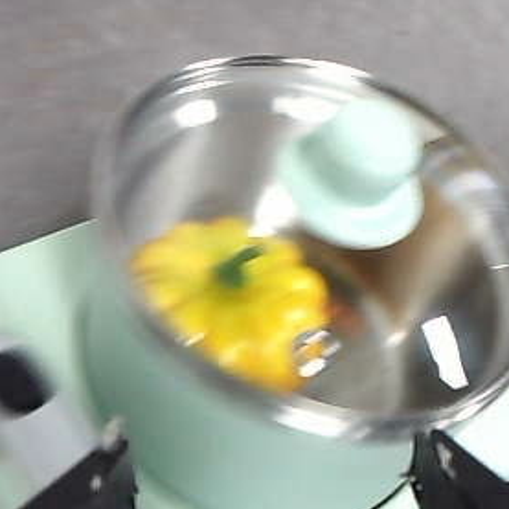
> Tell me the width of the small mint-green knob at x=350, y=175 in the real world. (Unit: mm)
About 42 mm.
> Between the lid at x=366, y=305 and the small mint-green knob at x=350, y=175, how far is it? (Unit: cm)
That's roughly 13.1 cm.
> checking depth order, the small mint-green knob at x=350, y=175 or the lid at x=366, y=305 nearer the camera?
Should be the small mint-green knob.
